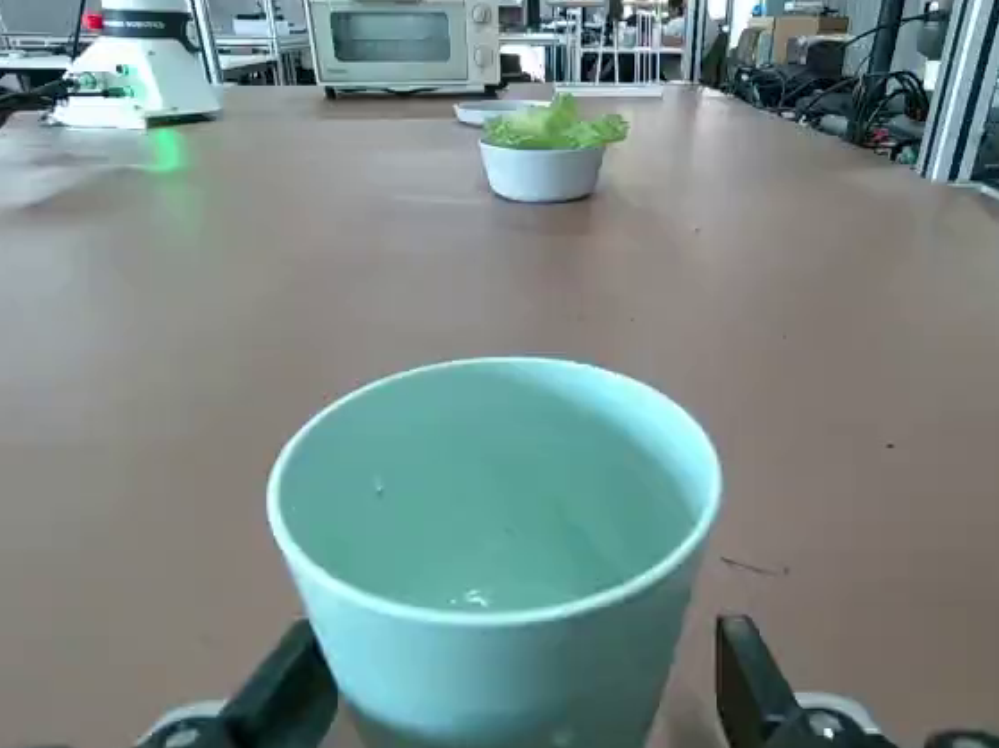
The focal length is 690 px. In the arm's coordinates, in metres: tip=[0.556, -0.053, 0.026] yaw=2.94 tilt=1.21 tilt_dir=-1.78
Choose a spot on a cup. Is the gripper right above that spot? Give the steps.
Cup: pixel (495, 557)
Spot straight below the gripper: (532, 709)
Offset right in the image ≈ -0.009 m
Offset up in the image ≈ 0.014 m
Image right, in the arm's axes = (cos(yaw), sin(yaw)) = (cos(2.94), sin(2.94)) = (-0.980, 0.200)
Image up, in the arm's axes = (-sin(yaw), cos(yaw)) = (-0.200, -0.980)
Move = offset right × image right + offset up × image up = -0.009 × (-0.980, 0.200) + 0.014 × (-0.200, -0.980) = (0.006, -0.016) m
Goal = tip + move = (0.556, -0.053) + (0.006, -0.016) = (0.562, -0.069) m
Distance to move = √(0.006² + (-0.016)²) = 0.017 m
Lined up (within 0.02 m)? 0.017 < 0.02, so yes
